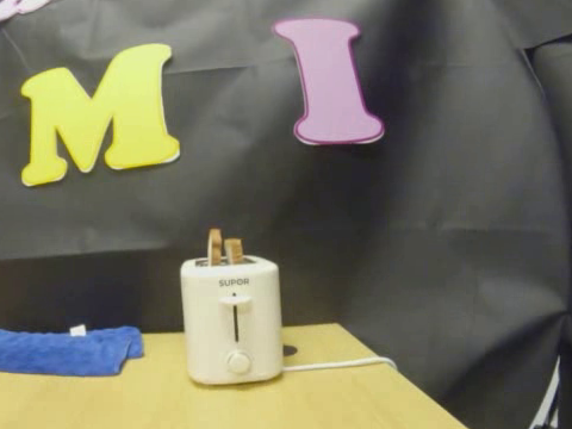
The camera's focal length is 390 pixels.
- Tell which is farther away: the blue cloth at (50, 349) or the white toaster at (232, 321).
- The blue cloth sits farther back.
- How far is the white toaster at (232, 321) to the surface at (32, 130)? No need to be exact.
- Approximately 68 cm.
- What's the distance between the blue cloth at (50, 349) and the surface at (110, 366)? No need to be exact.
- My estimate is 14 cm.
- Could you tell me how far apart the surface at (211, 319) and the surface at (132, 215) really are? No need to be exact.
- About 36 cm apart.
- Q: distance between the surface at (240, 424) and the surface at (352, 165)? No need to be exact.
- Estimated: 53 cm.
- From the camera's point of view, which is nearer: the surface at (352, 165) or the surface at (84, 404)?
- The surface at (84, 404) is closer to the camera.
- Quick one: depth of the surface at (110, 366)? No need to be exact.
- Around 49 cm.
